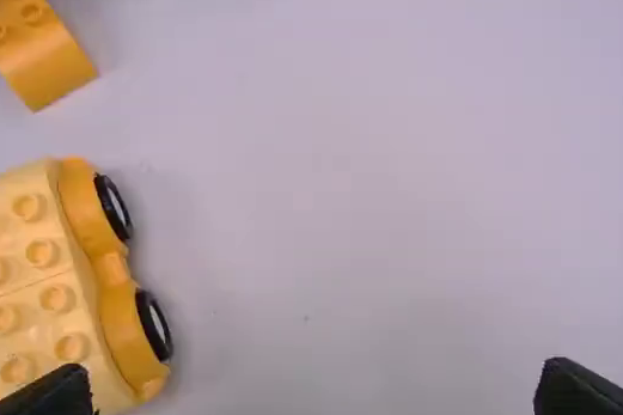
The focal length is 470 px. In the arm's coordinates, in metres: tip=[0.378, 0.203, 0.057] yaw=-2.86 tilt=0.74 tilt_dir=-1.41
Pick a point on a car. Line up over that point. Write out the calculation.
Car: pixel (55, 282)
Going straight down, the gripper lands at: (291, 371)
Error right in the image ≈ -0.077 m
Error up in the image ≈ 0.029 m
Image right, in the arm's axes = (cos(yaw), sin(yaw)) = (cos(-2.86), sin(-2.86)) = (-0.961, -0.278)
Image up, in the arm's axes = (-sin(yaw), cos(yaw)) = (0.278, -0.961)
Move = error right × image right + error up × image up = -0.077 × (-0.961, -0.278) + 0.029 × (0.278, -0.961) = (0.082, -0.006) m
Target = tip + move = (0.378, 0.203) + (0.082, -0.006) = (0.460, 0.197) m
Length of the move = √(0.082² + (-0.006)²) = 0.082 m
Lined up before moving (within 0.02 m)? 0.082 ≥ 0.02, so no
